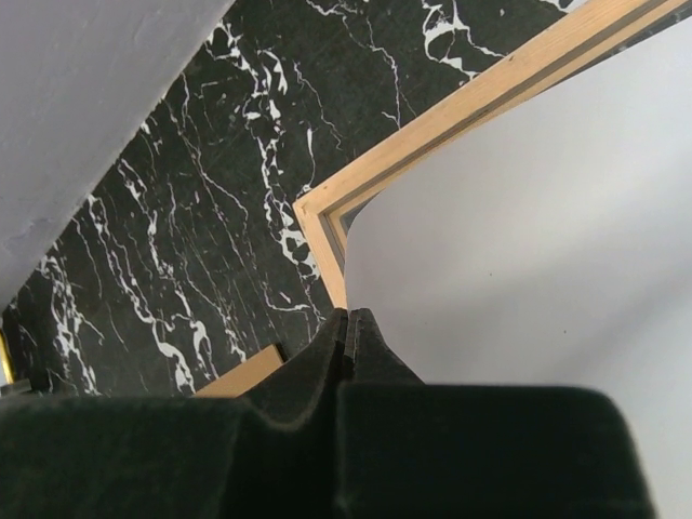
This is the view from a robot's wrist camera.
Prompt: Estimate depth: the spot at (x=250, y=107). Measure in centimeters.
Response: Approximately 34.0 centimeters

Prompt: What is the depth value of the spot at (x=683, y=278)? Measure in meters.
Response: Approximately 0.199 meters

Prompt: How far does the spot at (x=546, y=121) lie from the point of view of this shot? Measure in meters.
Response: Approximately 0.221 meters

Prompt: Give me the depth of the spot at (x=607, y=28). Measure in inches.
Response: Approximately 8.0 inches

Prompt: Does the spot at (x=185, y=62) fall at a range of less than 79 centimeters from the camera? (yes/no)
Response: Yes

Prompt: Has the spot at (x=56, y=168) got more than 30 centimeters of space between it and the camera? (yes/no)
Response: Yes

